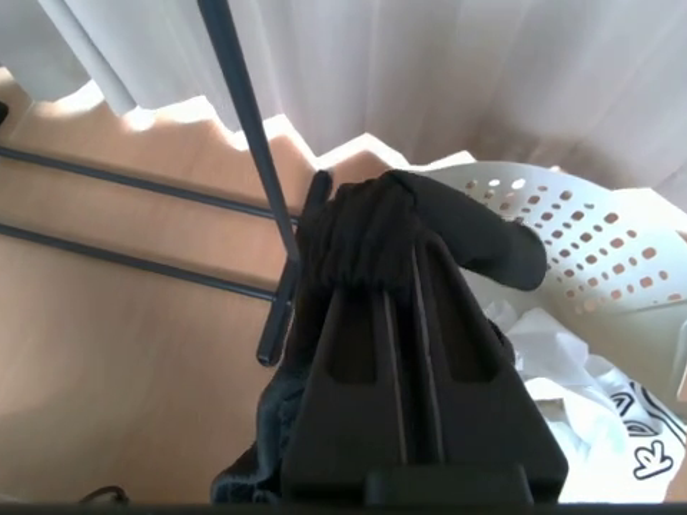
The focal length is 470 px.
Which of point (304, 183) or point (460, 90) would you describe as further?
point (304, 183)

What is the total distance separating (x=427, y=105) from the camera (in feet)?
2.735

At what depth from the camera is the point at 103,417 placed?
83.5 cm

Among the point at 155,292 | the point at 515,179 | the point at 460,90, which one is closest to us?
the point at 515,179

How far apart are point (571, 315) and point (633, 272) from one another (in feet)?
0.472

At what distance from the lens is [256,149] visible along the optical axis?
0.546 meters

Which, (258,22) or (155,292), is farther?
(155,292)

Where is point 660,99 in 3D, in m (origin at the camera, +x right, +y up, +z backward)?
(0.477, 0.238, -0.677)

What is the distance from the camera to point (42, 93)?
1046mm

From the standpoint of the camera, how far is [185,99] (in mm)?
1019

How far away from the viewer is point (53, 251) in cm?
95.3

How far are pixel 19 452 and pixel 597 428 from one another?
907mm

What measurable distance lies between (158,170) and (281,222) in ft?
1.435

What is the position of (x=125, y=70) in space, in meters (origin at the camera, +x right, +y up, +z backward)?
(-0.423, 0.363, -0.913)

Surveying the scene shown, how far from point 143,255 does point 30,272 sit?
8.77 inches

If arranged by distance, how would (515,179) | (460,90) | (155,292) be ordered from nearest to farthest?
1. (515,179)
2. (460,90)
3. (155,292)

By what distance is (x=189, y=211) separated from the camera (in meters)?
0.983

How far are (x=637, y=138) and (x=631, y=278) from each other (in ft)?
0.853

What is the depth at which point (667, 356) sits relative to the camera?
588 millimetres

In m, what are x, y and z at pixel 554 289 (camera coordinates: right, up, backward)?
(0.386, -0.059, -0.833)

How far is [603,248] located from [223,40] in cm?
61.3

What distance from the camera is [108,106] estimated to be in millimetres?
1082

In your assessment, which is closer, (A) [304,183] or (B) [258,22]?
(B) [258,22]
